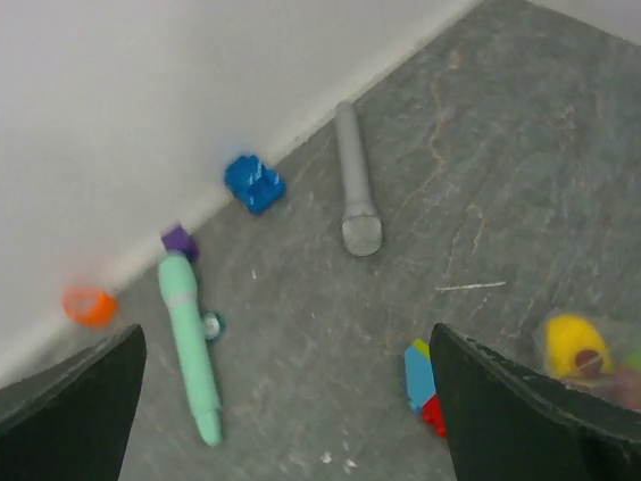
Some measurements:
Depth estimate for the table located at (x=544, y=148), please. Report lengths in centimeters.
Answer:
56.6 centimeters
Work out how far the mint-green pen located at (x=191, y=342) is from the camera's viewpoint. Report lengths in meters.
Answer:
0.554 meters
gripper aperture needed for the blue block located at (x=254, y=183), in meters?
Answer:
0.056 meters
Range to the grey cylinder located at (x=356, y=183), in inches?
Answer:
22.8 inches
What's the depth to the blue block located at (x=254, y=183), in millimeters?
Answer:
635 millimeters
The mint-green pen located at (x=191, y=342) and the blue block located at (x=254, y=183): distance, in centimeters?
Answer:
22.0 centimeters
